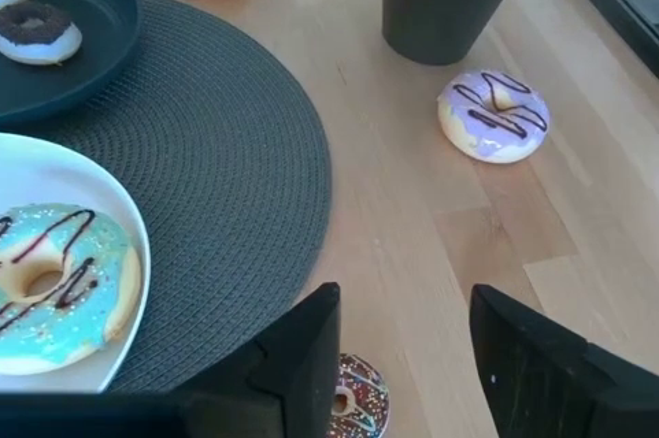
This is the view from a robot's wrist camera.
If I exchange the positions of the tiny brown sprinkled donut at column 358, row 400 and the purple-iced donut at column 495, row 112, which way does the tiny brown sprinkled donut at column 358, row 400 travel in this photo, right or left?

right

Which should a helper touch first if told to work through the objects from right to left in this photo, the purple-iced donut at column 495, row 112 or the tiny brown sprinkled donut at column 358, row 400?

the purple-iced donut

Suppose scene points in front of the lens get negative z values. Which object's z is the maximum of the two, the purple-iced donut at column 495, row 112 or the tiny brown sprinkled donut at column 358, row 400?

the tiny brown sprinkled donut

